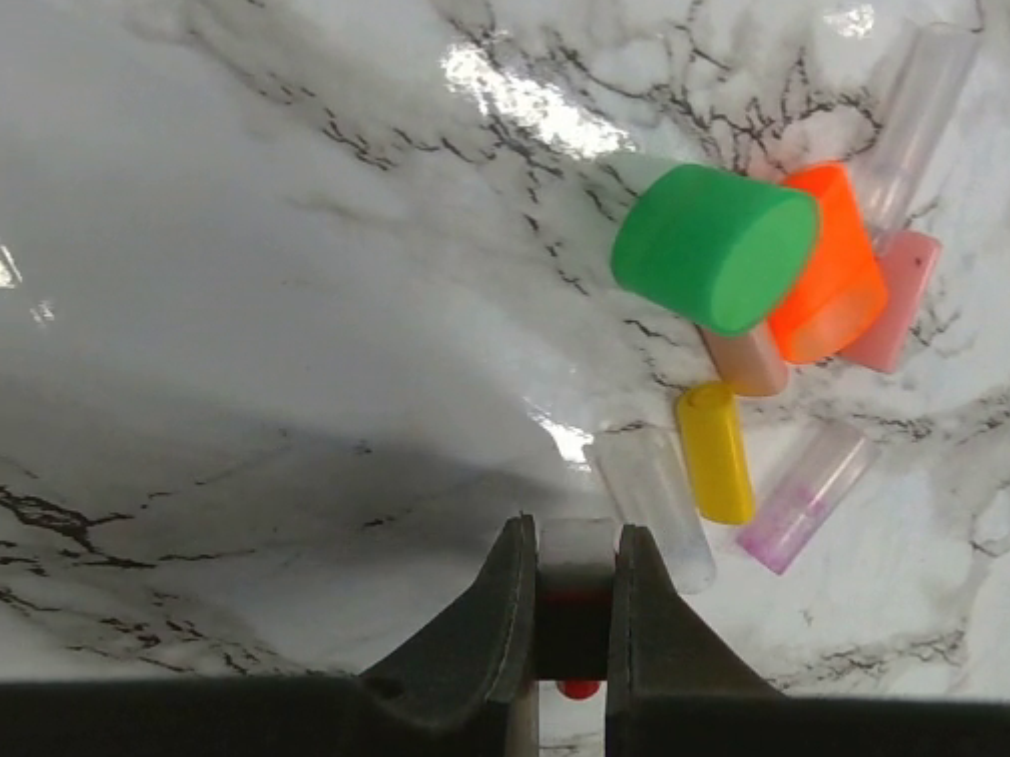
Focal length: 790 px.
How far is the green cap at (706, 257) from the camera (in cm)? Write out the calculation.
Real size ≈ 2.4 cm
Edges: (678, 314), (746, 178)
Size in pixels = √((746 - 678)² + (314 - 178)²) = 152 px
Depth = focal length × real size / size in pixels = 790 × 2.4 / 152 = 12.5 cm
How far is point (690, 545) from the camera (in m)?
0.17
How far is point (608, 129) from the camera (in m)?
0.13
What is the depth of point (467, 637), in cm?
9.1
